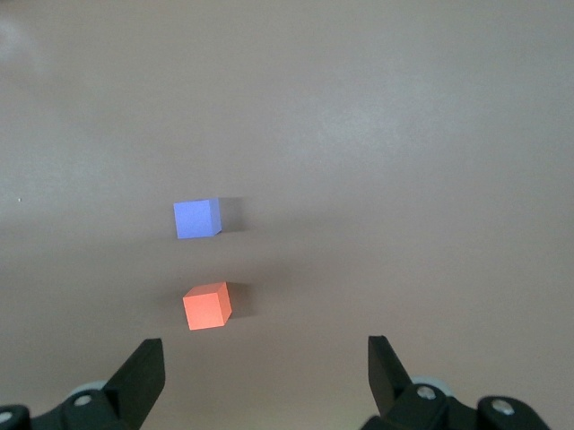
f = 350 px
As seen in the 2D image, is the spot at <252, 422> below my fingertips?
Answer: Yes
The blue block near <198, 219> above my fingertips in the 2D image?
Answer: Yes
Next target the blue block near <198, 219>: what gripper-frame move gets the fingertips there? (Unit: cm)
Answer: Left: 13.3 centimeters; up: 0.9 centimeters; forward: 40.8 centimeters
